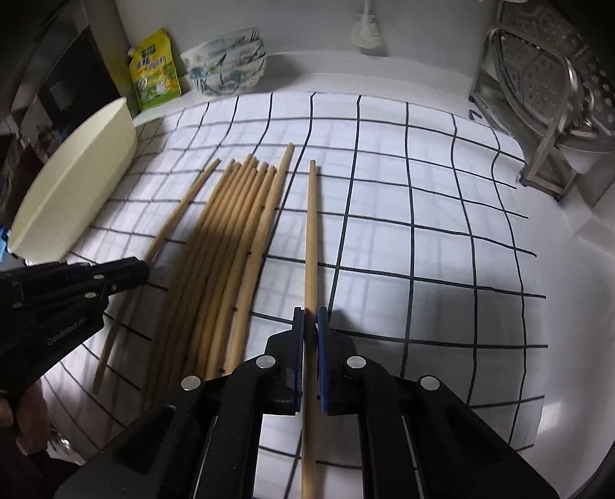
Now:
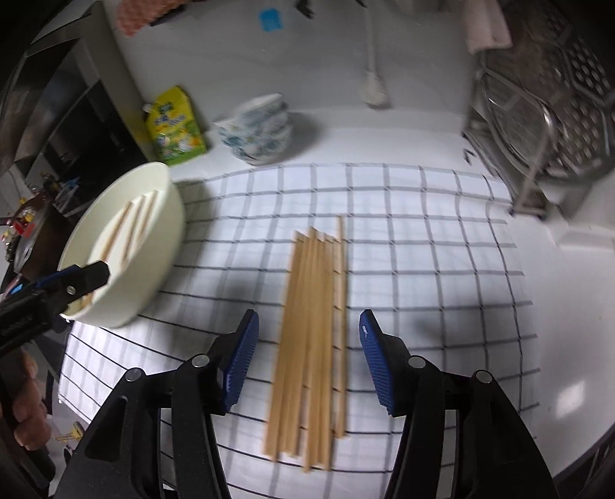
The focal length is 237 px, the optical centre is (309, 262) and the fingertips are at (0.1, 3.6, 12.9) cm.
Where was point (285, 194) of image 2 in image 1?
[236, 123]
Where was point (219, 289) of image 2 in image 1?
[136, 223]
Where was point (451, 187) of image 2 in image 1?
[444, 128]
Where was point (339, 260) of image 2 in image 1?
[273, 193]
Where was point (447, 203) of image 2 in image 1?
[439, 147]
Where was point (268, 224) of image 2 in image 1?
[208, 154]
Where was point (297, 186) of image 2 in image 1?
[252, 116]
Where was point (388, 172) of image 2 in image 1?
[361, 102]
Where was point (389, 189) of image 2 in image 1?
[360, 121]
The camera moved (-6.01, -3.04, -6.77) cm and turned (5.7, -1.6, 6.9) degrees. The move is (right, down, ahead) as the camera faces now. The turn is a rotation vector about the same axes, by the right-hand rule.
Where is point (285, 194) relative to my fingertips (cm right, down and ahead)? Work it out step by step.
Match in image 1: (236, 123)
Lens distortion: too large to triangulate
Depth by eye ≈ 31.0 cm
Right of the camera ≈ -3.2 cm
Down from the camera ≈ -9.2 cm
Offset = (right, down, depth) - fingertips = (-3.2, -9.2, 31.0) - (0.1, 3.6, 12.9) = (-3.3, -12.8, 18.1) cm
Between the fingers? no
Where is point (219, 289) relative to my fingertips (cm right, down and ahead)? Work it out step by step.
Match in image 1: (136, 223)
Lens distortion: too large to triangulate
Depth by eye ≈ 25.6 cm
Right of the camera ≈ -10.2 cm
Down from the camera ≈ 3.2 cm
Offset = (right, down, depth) - fingertips = (-10.2, 3.2, 25.6) - (0.1, 3.6, 12.9) = (-10.3, -0.4, 12.7) cm
Between the fingers? no
